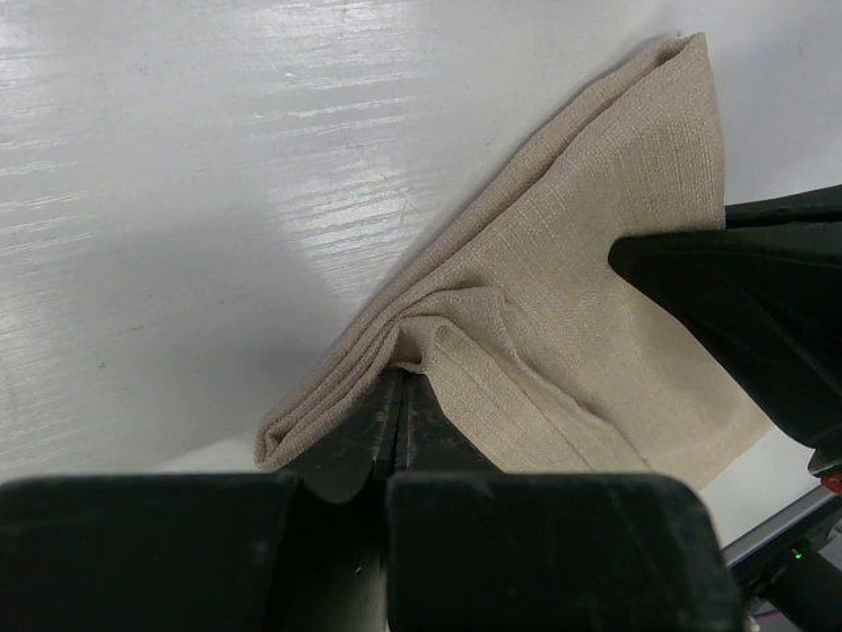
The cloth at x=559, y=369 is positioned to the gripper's right.
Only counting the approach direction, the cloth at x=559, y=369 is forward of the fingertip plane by 0.8 inches.
